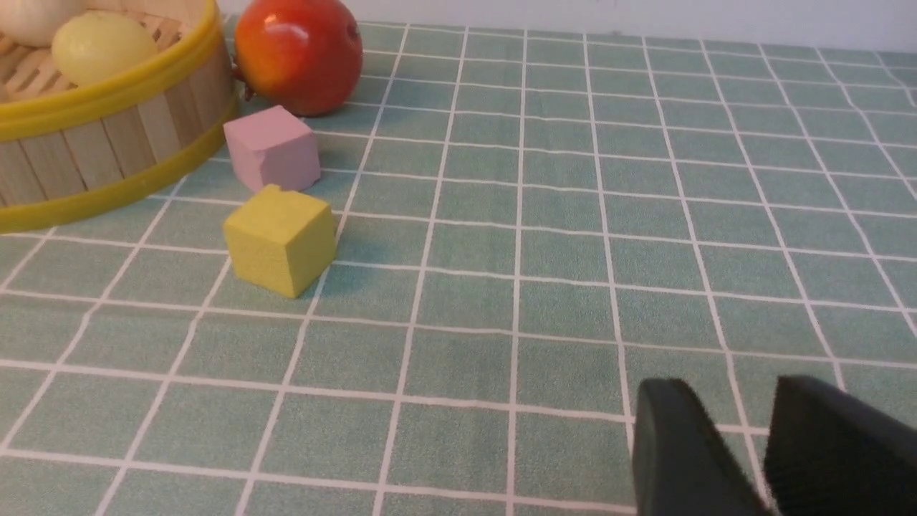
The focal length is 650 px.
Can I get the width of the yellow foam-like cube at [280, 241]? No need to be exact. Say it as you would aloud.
Two inches
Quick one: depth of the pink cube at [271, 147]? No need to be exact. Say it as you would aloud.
Thirteen inches
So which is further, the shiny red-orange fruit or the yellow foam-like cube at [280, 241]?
The shiny red-orange fruit
